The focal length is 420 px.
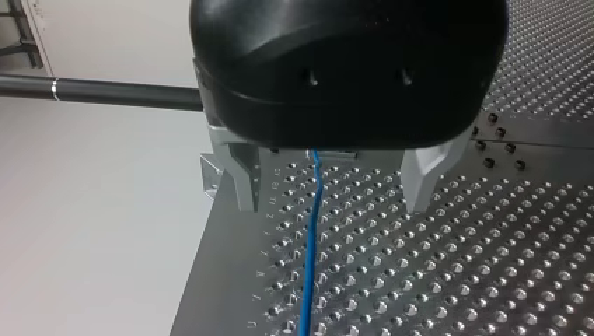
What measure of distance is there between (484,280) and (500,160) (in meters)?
0.166

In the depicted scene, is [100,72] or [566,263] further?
[100,72]

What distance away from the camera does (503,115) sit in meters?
0.498

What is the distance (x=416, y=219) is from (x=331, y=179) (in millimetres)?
84

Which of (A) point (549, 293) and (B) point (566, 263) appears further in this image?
(B) point (566, 263)

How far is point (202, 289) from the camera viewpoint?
290mm

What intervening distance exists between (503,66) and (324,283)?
1.554ft

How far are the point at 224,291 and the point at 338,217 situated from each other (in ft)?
0.368

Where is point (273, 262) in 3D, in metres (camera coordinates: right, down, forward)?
(-0.020, 0.060, 0.311)

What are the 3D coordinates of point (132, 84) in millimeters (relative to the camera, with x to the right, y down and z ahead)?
(-224, -128, 564)

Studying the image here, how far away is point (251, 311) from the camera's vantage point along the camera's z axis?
0.278 metres

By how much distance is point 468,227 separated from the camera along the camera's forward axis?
350 mm

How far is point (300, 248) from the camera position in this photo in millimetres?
323

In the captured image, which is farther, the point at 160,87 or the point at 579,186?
the point at 160,87

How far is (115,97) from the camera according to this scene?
0.557 m

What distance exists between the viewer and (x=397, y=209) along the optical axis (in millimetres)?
365

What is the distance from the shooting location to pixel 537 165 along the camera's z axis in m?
0.424
